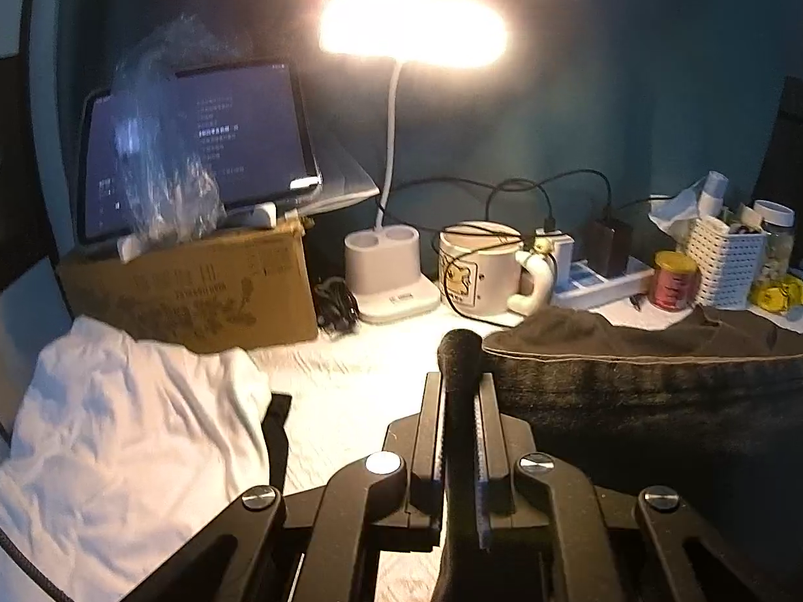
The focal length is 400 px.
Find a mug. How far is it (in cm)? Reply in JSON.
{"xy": [482, 254], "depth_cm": 42.3}
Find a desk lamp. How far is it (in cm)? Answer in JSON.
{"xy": [402, 27], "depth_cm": 29.1}
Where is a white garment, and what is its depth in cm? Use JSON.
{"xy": [134, 439], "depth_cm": 21.1}
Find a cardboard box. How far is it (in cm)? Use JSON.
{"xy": [235, 286], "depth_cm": 32.7}
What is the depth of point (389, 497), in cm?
7.1
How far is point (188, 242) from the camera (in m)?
0.288
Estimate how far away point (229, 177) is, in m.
0.312
